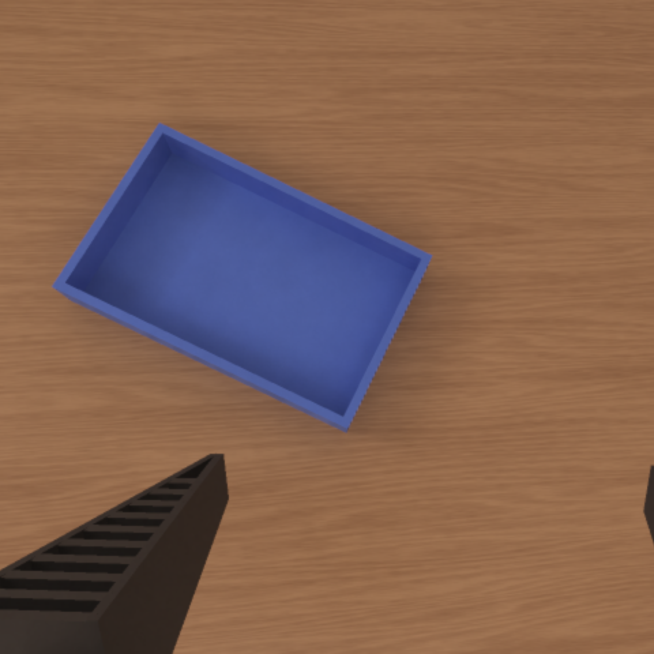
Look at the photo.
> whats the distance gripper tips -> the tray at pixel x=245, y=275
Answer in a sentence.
Distance from the claw tips to the tray is estimated at 21.9 centimetres.
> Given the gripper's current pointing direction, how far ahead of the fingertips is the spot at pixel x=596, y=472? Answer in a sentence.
The remaining forward travel before the fingers are even with the spot at pixel x=596, y=472 is 16.3 centimetres.
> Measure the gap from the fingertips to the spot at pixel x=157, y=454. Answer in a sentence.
The spot at pixel x=157, y=454 is located 21.1 centimetres from the end effector's fingertips.
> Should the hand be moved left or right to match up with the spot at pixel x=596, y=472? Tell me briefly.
The spot at pixel x=596, y=472 lies to the gripper's right.
